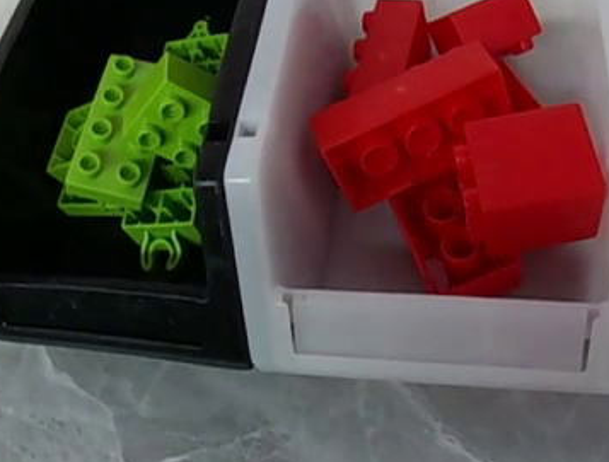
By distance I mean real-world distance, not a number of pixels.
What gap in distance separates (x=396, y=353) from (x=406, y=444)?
4.2 centimetres

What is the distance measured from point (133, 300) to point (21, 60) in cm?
11.7

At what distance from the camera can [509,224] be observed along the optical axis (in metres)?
0.21

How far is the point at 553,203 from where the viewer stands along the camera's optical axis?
199 mm

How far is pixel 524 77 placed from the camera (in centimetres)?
28.4

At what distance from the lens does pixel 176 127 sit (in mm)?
258

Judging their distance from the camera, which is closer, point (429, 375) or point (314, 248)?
point (429, 375)

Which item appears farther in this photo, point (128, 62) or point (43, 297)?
point (128, 62)

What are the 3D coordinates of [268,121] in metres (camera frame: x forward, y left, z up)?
(0.210, 0.010, 0.032)

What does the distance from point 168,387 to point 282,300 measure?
0.08m

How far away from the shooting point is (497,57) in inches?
10.02

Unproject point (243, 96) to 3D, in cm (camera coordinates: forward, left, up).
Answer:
(21.7, 1.9, 4.1)

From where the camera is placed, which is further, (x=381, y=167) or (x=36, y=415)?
(x=36, y=415)

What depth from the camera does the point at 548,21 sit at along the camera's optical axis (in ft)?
0.95

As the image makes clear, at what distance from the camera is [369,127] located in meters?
0.22

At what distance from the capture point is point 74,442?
266 mm

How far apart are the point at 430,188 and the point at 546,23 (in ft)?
0.35

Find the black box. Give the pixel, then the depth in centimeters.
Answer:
(77, 307), 24.4 centimeters
